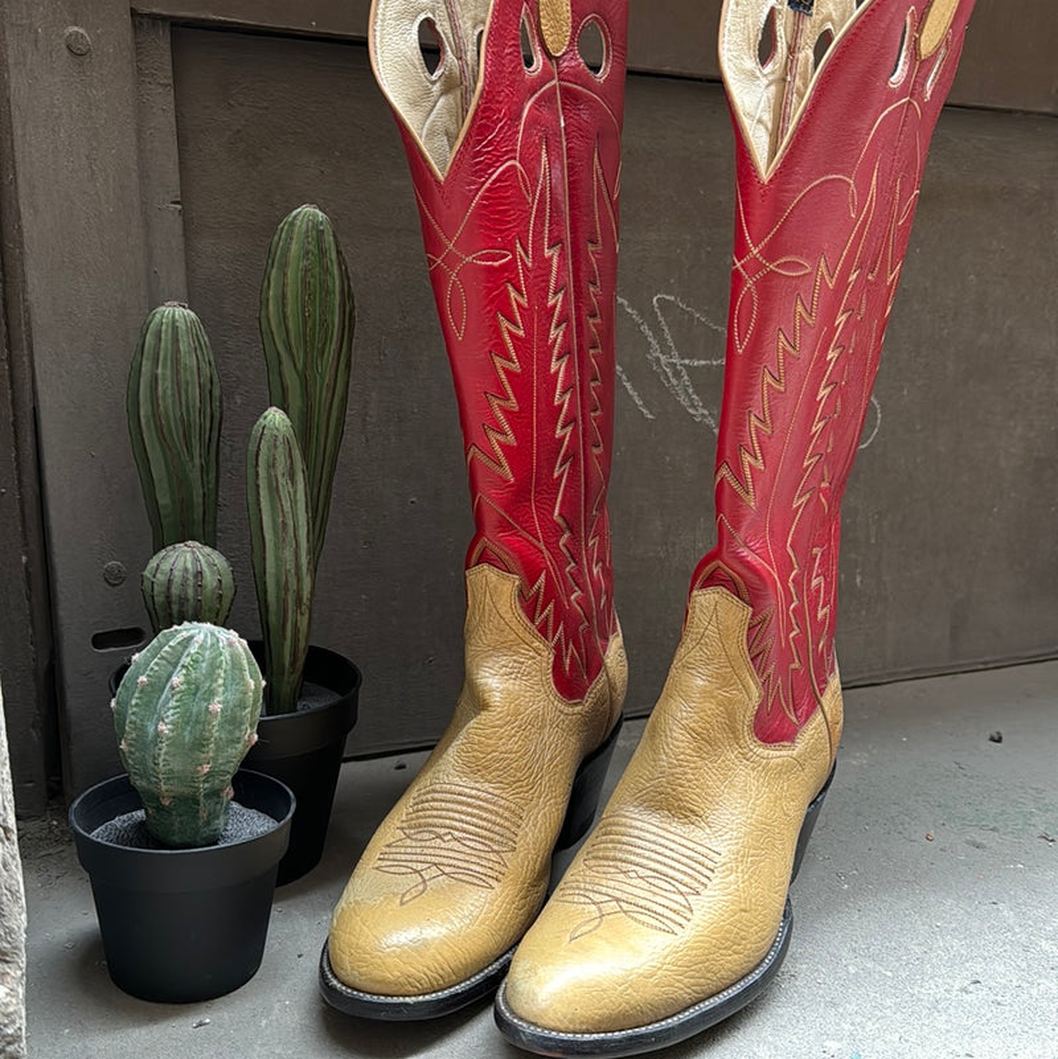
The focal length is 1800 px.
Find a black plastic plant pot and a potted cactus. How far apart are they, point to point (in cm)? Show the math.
Black plastic plant pot: pixel (308, 754), depth ≈ 105.8 cm
Potted cactus: pixel (271, 503), depth ≈ 102.4 cm
Gap across the image ≈ 14.8 cm
Depth gap = 105.8 − 102.4 = 3.4 cm
Straight-line distance = √(gap across the image² + depth gap²) = √(14.8² + 3.4²) = 15.2 cm
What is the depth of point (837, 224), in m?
0.945
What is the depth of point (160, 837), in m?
0.944
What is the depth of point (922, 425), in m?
1.393
